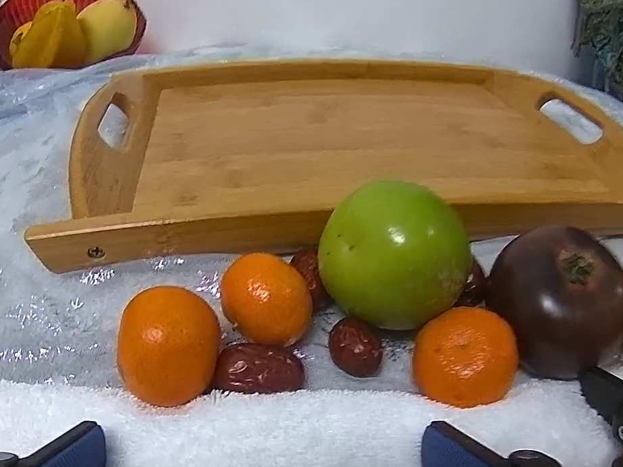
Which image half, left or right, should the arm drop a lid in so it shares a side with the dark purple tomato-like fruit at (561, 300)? right
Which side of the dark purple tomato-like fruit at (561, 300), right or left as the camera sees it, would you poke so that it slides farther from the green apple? left
